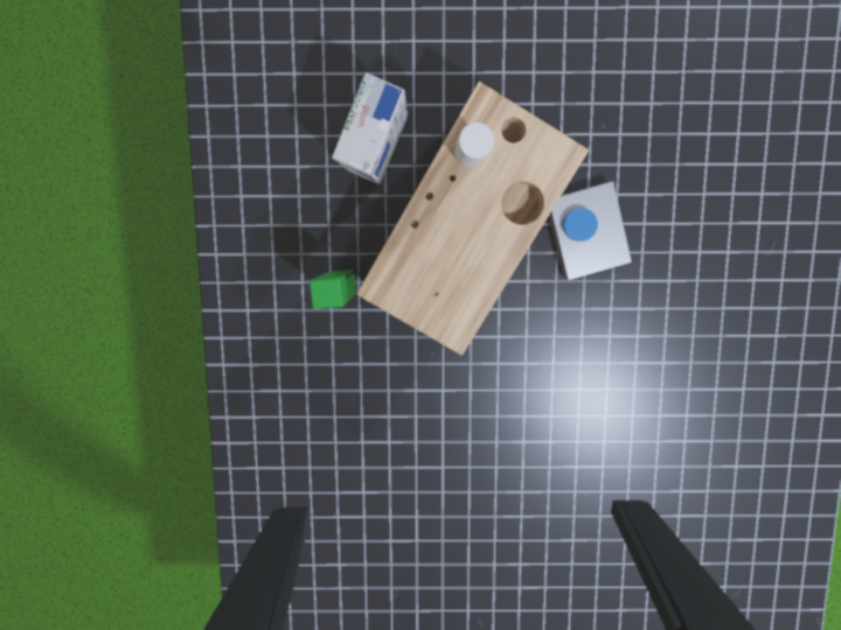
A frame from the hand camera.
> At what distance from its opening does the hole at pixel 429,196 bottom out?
0.7 cm
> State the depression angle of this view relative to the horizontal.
81 degrees
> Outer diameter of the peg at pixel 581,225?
2.7 cm
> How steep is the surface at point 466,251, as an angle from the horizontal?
0 degrees
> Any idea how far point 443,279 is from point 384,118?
11.9 cm
